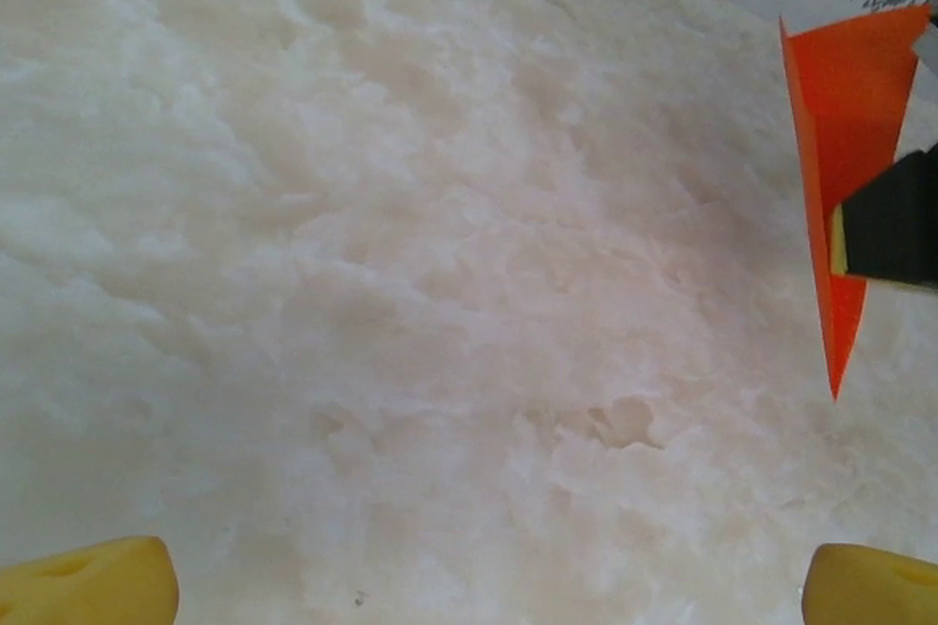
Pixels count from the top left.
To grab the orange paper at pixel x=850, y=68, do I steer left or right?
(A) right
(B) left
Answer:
A
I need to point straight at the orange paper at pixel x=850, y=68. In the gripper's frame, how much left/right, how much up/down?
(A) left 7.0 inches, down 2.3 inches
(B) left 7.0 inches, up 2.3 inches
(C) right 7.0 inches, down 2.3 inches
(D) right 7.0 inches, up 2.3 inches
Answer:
D
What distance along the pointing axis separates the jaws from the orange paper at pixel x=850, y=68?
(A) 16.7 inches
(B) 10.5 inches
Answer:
B
